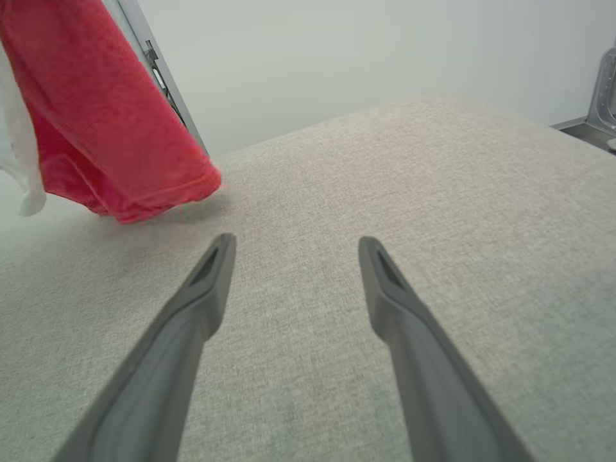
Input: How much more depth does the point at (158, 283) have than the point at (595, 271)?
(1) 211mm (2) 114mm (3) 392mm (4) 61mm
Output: 4
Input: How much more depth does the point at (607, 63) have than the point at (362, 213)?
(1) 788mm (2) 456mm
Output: 2
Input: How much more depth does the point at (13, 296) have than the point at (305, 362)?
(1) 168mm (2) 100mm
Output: 2
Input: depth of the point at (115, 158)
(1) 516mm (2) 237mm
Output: 2
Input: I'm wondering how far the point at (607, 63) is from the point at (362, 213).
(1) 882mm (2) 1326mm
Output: 1
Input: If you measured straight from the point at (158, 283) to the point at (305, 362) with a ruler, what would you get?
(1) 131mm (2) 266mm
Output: 1
